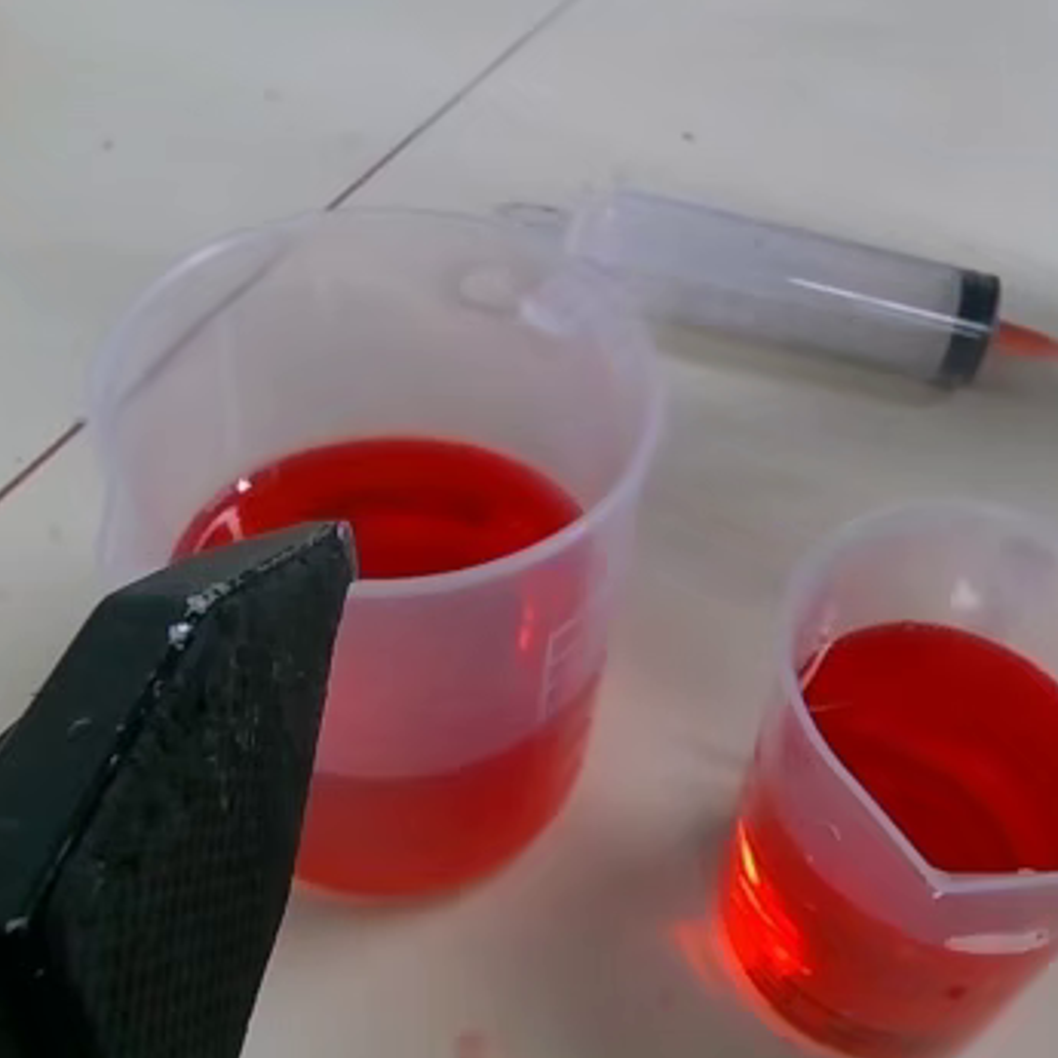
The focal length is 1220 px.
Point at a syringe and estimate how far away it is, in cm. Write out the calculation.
Pixel: (792, 289)
Endpoints: (742, 340), (767, 223)
Size in the image = √((767 − 742)² + (340 − 223)²) = 120 px
Actual size ≈ 3.8 cm
Depth = focal length × actual size / size in the image = 1220 × 3.8 / 120 = 38.6 cm
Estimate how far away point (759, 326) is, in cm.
37.1
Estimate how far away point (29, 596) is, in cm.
27.2
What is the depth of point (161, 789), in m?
0.066
